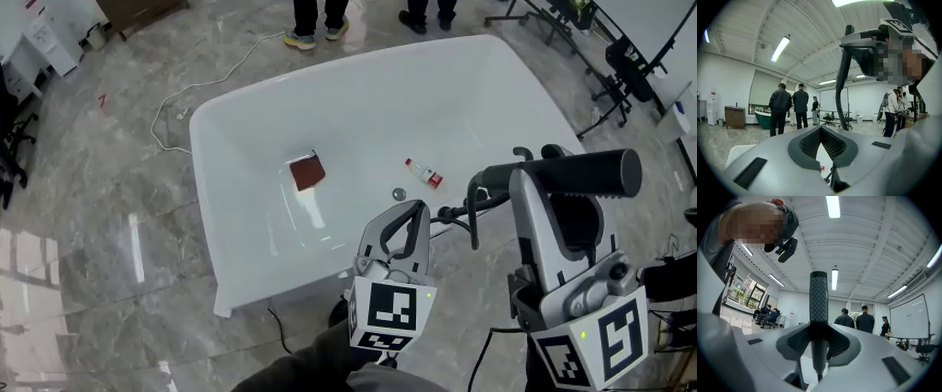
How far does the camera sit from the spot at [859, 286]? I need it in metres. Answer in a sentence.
It's 2.1 m away.
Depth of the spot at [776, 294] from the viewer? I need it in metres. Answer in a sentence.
That's 4.1 m.
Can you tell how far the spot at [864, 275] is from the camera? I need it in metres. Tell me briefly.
About 1.6 m from the camera.
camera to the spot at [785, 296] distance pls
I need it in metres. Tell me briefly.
Roughly 4.1 m.
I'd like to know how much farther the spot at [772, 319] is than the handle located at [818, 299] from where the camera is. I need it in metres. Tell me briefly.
About 2.3 m further away.
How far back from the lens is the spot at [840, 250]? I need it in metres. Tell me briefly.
Around 1.3 m.
